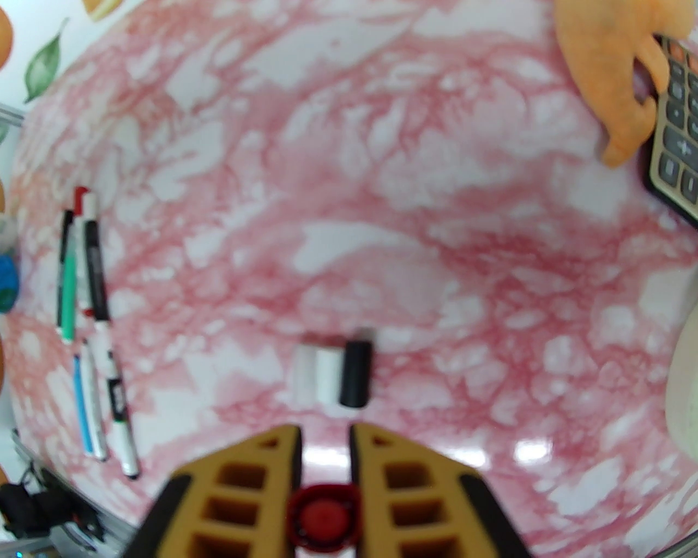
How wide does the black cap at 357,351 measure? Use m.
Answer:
0.015 m.
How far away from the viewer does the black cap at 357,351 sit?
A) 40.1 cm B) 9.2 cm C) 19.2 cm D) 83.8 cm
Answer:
C)
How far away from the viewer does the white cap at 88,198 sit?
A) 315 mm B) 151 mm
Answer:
A)
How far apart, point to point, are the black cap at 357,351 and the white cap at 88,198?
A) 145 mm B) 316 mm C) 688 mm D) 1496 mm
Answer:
B)
